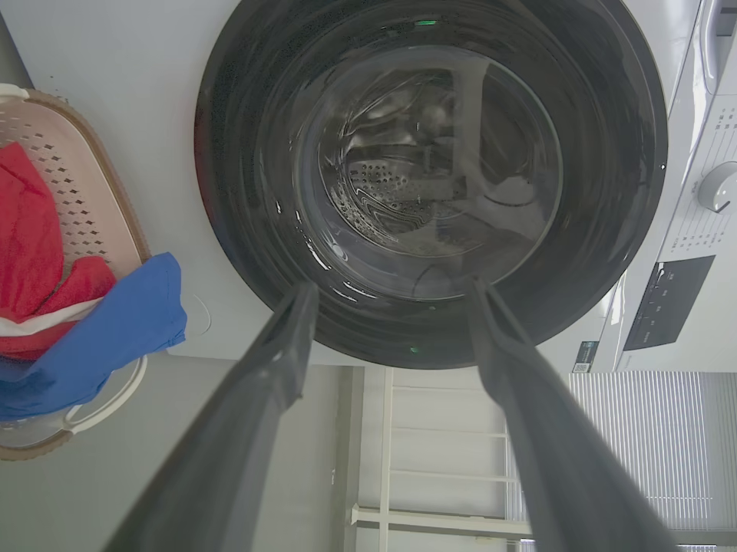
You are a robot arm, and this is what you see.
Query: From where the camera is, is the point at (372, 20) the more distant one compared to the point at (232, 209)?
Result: no
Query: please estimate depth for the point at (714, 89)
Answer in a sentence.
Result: I'd estimate 325 mm.
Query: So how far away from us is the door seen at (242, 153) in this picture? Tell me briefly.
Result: Around 414 mm.
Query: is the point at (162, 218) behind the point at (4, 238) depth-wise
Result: yes
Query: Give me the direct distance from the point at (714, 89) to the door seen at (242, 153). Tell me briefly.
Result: Approximately 490 mm.
